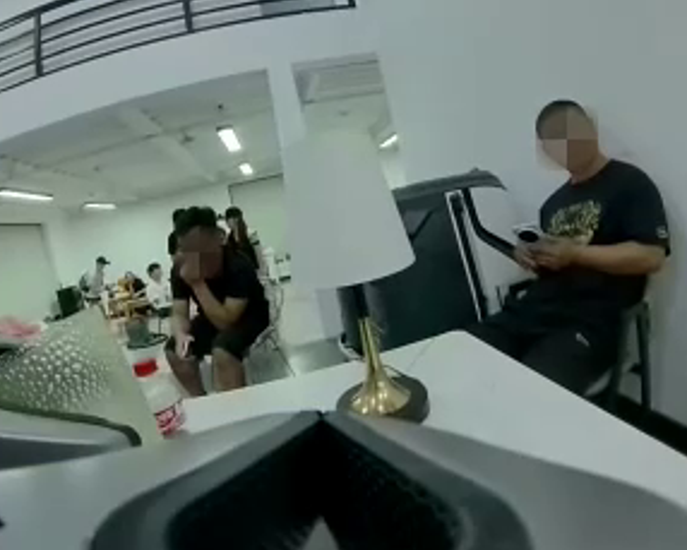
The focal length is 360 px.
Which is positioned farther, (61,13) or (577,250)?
(61,13)

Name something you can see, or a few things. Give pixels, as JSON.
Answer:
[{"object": "cup", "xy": [51, 375]}]

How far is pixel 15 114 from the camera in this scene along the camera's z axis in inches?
88.97

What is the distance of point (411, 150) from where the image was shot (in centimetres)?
259.0

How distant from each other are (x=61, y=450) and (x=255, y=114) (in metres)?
4.223

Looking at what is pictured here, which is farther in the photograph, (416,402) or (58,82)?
(58,82)

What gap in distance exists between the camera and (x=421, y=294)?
1.430 m

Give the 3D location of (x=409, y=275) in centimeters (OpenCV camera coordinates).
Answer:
(25.8, 0.2, 141.3)

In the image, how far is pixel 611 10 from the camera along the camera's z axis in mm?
829

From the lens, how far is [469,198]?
1386mm

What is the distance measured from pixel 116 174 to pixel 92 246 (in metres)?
1.538

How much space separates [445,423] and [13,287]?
7.173m

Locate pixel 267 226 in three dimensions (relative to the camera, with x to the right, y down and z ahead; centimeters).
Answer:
(-121.4, -76.7, 569.6)

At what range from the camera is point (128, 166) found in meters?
4.284

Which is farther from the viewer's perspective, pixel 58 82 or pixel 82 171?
pixel 82 171

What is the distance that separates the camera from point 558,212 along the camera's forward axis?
1.140 metres

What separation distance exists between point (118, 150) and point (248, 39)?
2.269 metres

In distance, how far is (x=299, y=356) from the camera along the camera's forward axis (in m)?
3.070
